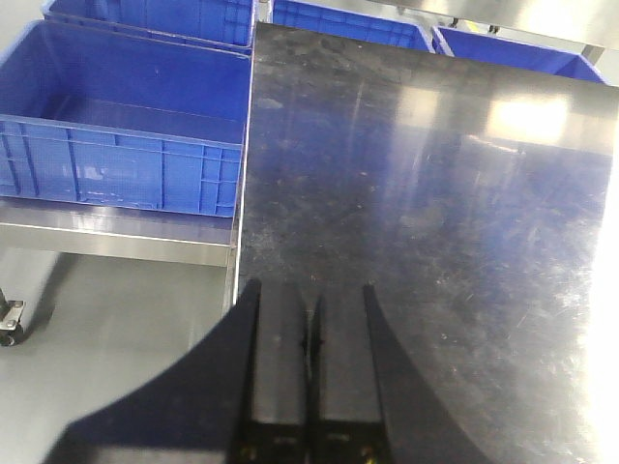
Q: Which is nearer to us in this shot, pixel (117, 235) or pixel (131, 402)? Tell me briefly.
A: Should be pixel (131, 402).
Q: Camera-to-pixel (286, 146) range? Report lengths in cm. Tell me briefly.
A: Maybe 36.1 cm.
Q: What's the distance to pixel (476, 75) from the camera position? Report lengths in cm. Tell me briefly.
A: Its depth is about 52.4 cm.
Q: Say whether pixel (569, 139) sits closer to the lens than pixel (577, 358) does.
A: No.
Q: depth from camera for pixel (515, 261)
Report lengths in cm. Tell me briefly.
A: 31.1 cm, roughly.
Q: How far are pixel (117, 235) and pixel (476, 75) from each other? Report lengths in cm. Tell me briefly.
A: Close to 60.3 cm.
